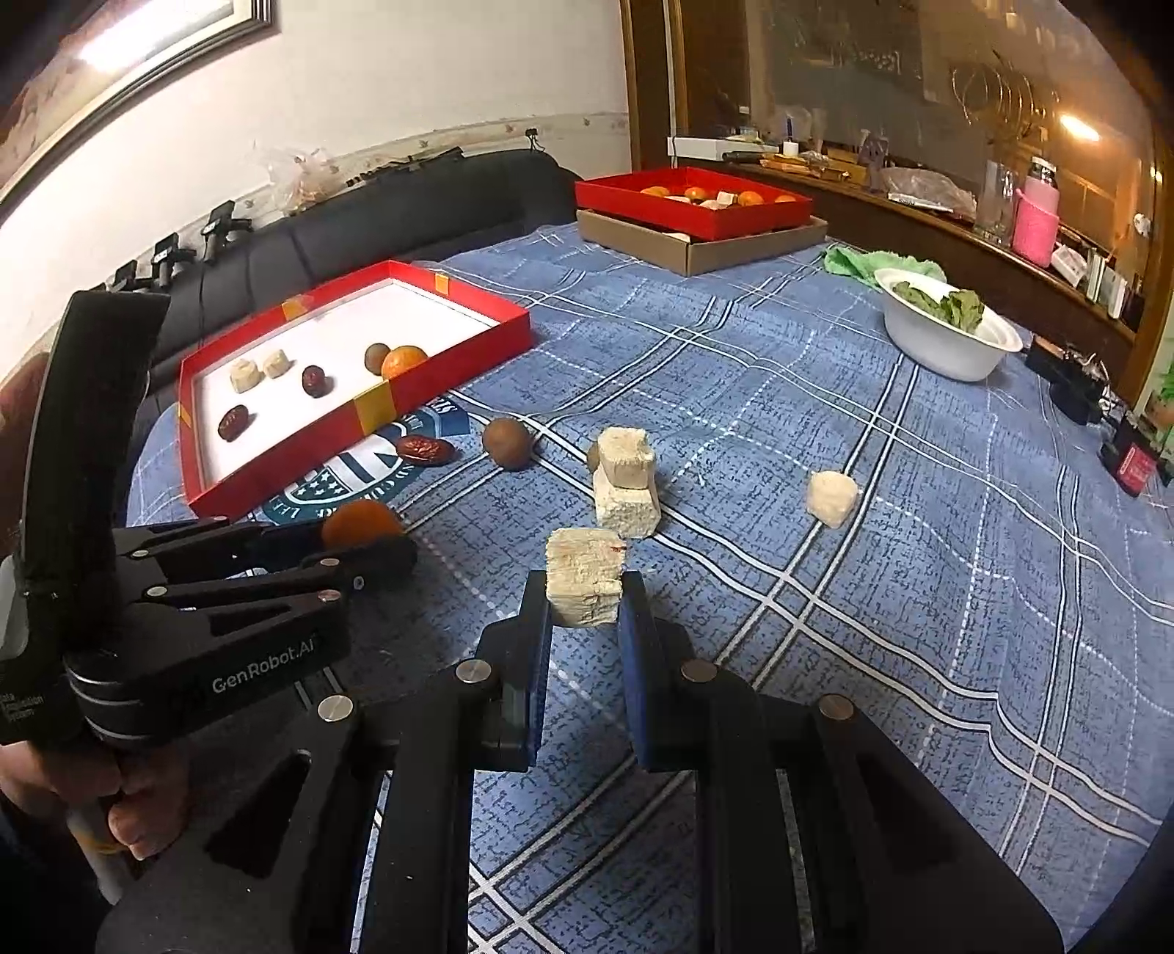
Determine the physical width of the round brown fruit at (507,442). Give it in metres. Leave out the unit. 0.024
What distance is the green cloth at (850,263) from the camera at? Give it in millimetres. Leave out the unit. 425
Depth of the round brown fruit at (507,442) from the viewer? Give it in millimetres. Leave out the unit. 214
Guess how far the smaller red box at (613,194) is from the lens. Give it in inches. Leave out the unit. 18.7
